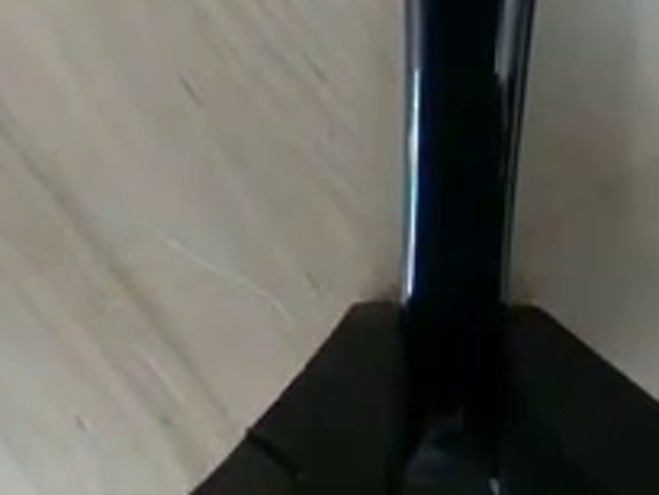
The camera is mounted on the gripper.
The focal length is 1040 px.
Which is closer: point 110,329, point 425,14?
Point 425,14
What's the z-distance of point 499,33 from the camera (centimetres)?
9.3cm
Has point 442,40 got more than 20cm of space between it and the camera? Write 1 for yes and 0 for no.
0
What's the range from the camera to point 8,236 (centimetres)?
11.4cm
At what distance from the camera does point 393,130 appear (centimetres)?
10.7cm
